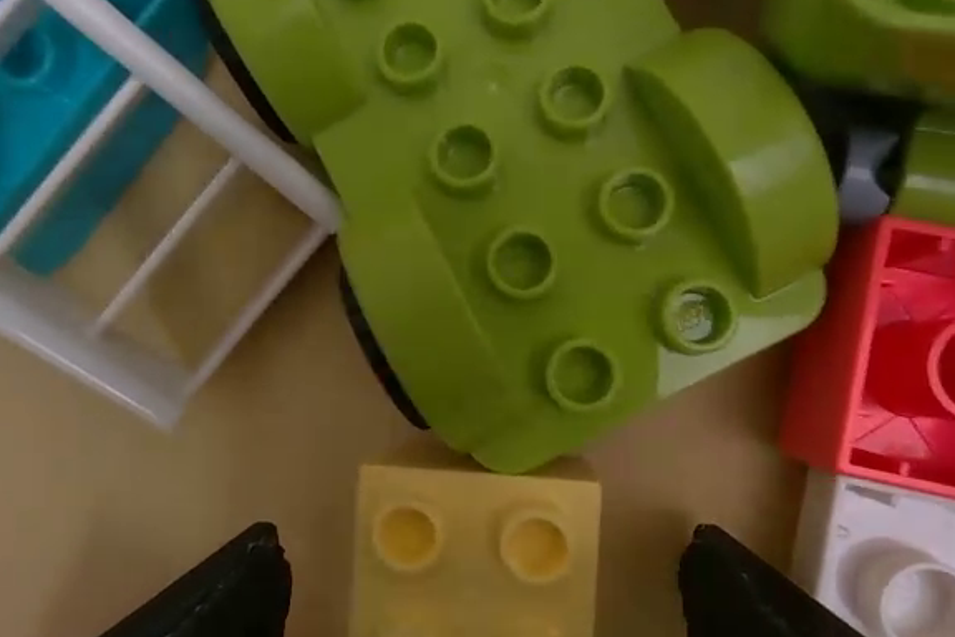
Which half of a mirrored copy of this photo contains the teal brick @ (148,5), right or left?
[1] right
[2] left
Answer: 1
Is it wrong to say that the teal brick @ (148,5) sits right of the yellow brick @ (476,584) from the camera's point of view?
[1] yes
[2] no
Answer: 1
